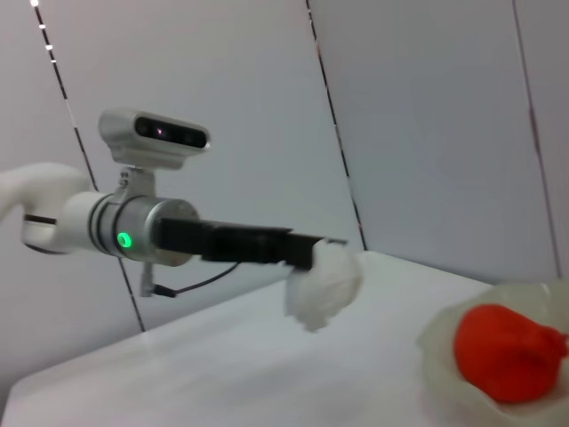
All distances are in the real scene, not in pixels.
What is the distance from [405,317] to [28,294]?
0.546m

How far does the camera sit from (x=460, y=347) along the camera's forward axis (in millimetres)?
449

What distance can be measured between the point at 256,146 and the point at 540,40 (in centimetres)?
46.7

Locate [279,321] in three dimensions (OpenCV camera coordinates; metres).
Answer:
(-0.015, 0.147, 0.740)

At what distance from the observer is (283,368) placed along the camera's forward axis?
60.5cm

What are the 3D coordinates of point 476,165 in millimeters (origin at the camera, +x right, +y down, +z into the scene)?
(225, -59, 658)

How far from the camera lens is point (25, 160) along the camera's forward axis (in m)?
0.778

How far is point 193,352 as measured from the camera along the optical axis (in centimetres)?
70.9

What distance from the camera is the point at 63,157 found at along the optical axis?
0.795 meters

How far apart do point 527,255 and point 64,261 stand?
641 millimetres

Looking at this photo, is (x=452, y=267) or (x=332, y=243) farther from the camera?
(x=452, y=267)

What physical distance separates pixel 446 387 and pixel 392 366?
4.33 inches

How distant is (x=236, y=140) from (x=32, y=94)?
0.987ft

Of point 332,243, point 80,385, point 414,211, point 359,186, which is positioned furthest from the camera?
point 359,186

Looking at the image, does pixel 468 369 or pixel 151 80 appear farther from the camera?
pixel 151 80

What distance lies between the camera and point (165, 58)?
821 millimetres

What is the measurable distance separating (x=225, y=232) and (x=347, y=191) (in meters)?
0.562

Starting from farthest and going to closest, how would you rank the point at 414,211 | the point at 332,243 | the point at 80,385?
1. the point at 414,211
2. the point at 80,385
3. the point at 332,243

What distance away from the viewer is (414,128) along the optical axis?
0.740 m

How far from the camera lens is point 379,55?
759mm

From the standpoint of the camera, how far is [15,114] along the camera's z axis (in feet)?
2.516

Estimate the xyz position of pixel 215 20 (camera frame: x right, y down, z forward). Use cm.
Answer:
(-11.6, -30.1, 83.7)

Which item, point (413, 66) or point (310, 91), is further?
point (310, 91)
